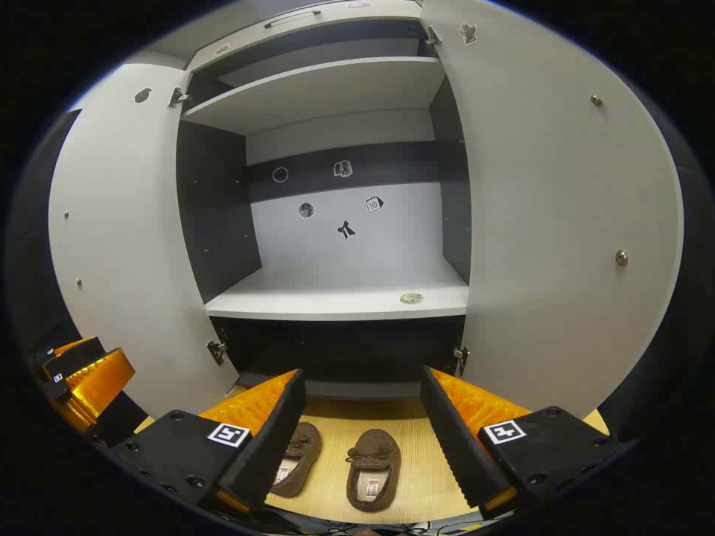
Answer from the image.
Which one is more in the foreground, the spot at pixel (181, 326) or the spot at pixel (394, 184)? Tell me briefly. Going with the spot at pixel (181, 326).
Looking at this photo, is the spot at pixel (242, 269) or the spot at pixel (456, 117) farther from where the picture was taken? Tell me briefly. The spot at pixel (242, 269).
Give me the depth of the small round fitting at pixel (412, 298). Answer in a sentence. It's 359 millimeters away.
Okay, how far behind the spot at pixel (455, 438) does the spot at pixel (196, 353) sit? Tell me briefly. Estimated 257 millimeters.
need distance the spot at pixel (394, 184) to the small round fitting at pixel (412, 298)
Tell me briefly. Roughly 325 millimeters in a straight line.
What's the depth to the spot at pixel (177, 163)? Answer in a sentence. The camera is 302 millimeters from the spot at pixel (177, 163).
